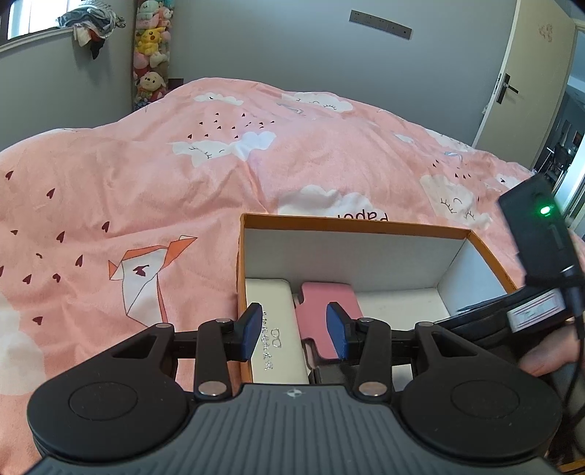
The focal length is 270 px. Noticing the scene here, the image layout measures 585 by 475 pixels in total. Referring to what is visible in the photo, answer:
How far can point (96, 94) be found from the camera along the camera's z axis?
43.80 inches

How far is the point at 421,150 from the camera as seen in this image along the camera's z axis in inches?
25.97

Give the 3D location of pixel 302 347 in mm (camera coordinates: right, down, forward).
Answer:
(9, 97, 254)

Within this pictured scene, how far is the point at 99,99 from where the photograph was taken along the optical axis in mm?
1159

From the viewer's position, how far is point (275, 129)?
1.644 feet

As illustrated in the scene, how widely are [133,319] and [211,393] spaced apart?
21.8cm

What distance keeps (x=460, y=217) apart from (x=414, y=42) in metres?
1.577

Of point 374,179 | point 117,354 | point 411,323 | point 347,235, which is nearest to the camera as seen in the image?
point 117,354

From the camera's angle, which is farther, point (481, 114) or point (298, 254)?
point (481, 114)

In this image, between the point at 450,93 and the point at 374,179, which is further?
the point at 450,93

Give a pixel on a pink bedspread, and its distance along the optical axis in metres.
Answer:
(146, 175), 0.351 metres

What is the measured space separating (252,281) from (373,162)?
0.993 ft

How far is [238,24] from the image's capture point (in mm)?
1322

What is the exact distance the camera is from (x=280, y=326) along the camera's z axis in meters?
0.263

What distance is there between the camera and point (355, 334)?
0.332ft

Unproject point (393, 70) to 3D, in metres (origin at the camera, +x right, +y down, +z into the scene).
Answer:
(0.662, -1.181, 1.466)

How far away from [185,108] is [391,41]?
1.506 m

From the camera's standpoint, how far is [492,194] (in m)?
0.658
